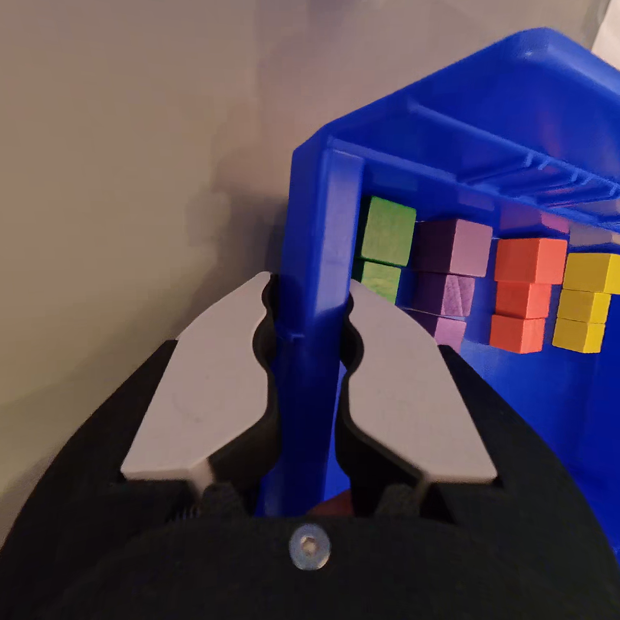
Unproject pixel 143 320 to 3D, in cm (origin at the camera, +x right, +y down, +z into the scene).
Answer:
(-6.4, 0.4, 13.3)

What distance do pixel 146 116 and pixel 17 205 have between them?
5.2 cm

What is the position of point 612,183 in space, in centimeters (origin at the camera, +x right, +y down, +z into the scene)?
(10.2, -4.3, 11.8)

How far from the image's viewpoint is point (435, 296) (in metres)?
0.17

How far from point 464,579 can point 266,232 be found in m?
0.13

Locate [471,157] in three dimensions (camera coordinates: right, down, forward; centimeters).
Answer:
(4.8, -4.6, 10.4)

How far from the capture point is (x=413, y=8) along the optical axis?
162 millimetres

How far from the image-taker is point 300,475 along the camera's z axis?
11.7cm

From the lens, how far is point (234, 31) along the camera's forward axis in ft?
0.43

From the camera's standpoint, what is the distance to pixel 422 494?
6.4 cm

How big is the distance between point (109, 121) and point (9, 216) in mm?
45

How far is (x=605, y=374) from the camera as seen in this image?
0.27 metres

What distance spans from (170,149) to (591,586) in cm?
15.6

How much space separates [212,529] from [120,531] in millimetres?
16

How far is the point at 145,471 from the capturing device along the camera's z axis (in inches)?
2.53

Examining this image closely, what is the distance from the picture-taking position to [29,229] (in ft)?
0.37

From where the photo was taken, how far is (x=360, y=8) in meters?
0.15
